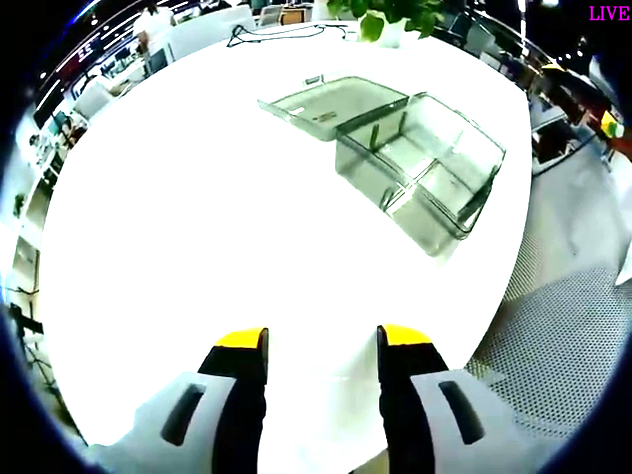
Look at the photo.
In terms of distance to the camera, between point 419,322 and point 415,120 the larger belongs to point 415,120.
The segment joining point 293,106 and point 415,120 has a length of fourteen centimetres.
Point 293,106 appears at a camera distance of eighteen centimetres.
